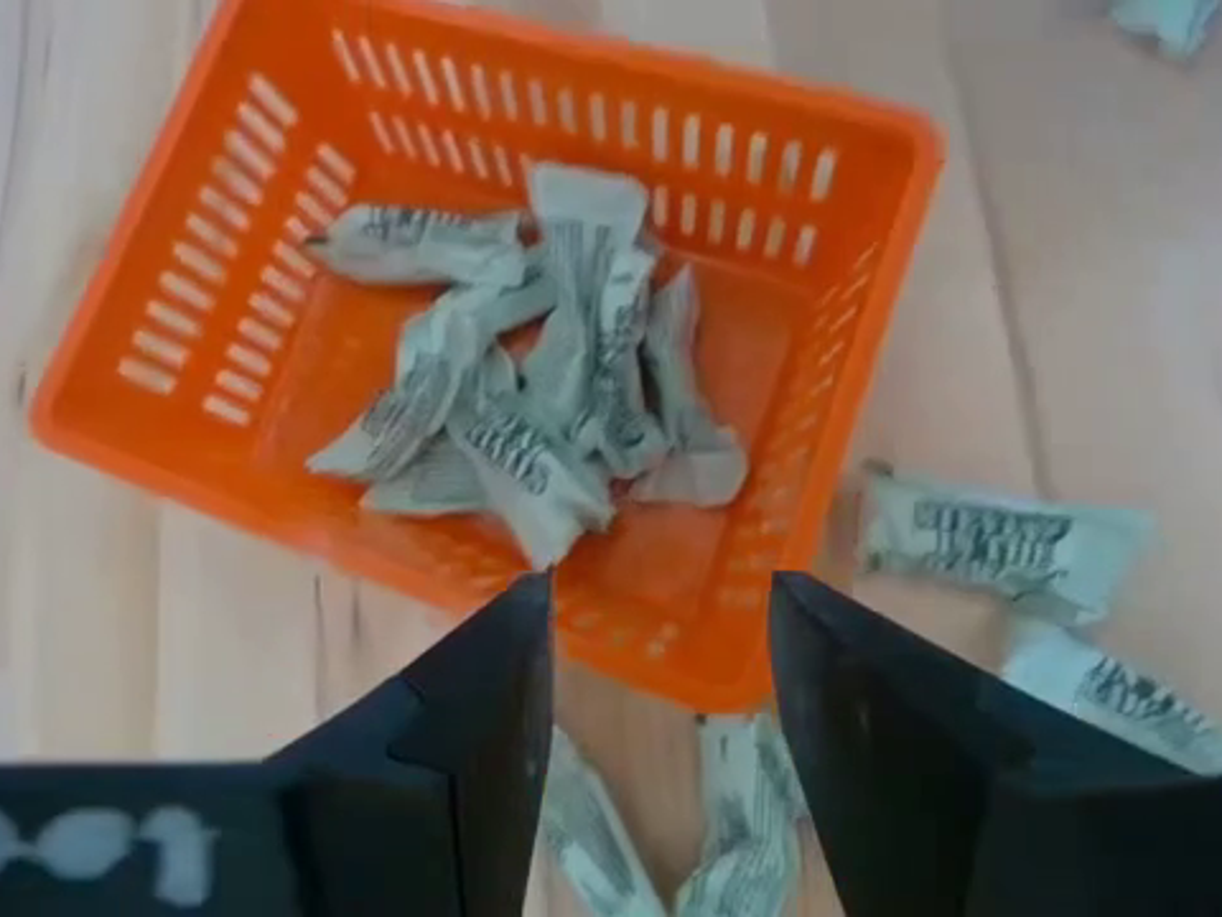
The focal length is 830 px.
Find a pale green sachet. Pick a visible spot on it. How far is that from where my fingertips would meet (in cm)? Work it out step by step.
Where the fingertips would meet: pixel (670, 610), depth ≈ 11.0 cm
Pale green sachet: pixel (1027, 548), depth ≈ 17.7 cm
Ahead = object depth - fingertip depth = 17.7 - 11.0 = 6.7 cm
Right of the fingertips ≈ 8.4 cm
Down from the fingertips ≈ -0.1 cm
Total distance = √(ahead² + right² + down²) = √(6.7² + 8.4² + (-0.1)²) = 10.7 cm
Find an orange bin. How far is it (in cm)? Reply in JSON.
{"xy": [360, 100], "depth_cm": 20.2}
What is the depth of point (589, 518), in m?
0.179
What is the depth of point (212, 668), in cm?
20.9
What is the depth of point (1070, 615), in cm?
17.4
